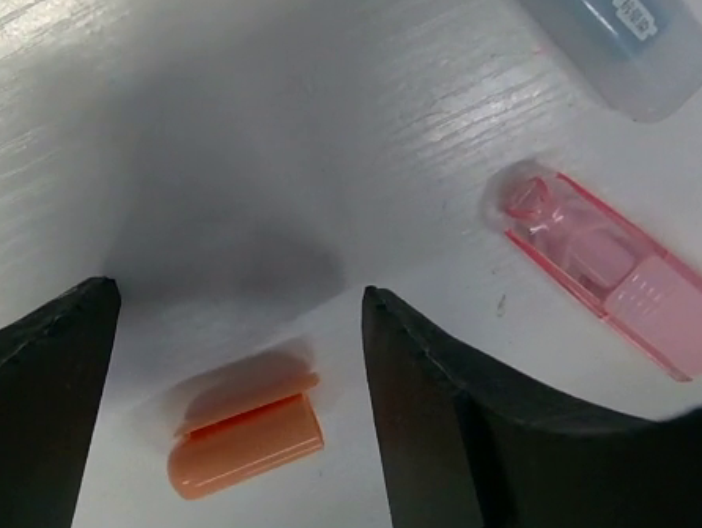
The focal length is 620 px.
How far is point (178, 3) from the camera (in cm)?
12.9
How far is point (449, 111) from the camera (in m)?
0.145
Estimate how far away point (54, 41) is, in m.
0.128
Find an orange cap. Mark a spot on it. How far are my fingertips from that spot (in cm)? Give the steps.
Where the fingertips would meet: at (234, 299), depth ≈ 14.9 cm
Orange cap: at (268, 429), depth ≈ 15.7 cm
Forward = object depth - fingertip depth = 15.7 - 14.9 = 0.8 cm
Right of the fingertips ≈ 0.8 cm
Down from the fingertips ≈ 3.4 cm
Distance = √(forward² + right² + down²) = √(0.8² + 0.8² + 3.4²) = 3.6 cm
